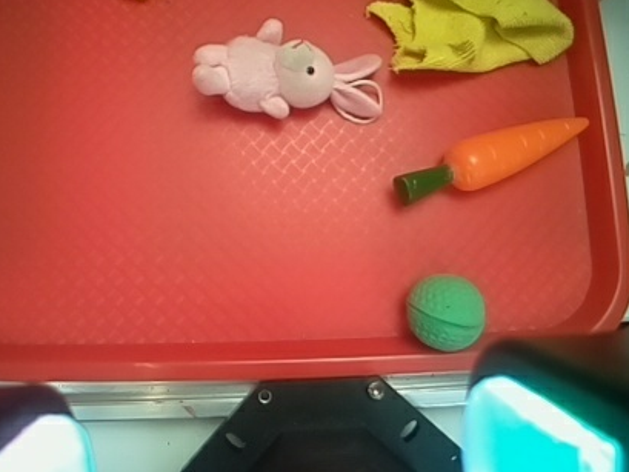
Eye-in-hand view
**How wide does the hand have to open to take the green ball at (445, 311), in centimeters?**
About 4.1 centimeters across.

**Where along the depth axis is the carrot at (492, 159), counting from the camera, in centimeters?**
28.8 centimeters.

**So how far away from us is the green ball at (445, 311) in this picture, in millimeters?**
Approximately 266 millimeters.

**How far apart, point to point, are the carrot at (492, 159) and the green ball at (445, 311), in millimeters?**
About 92 millimeters apart.

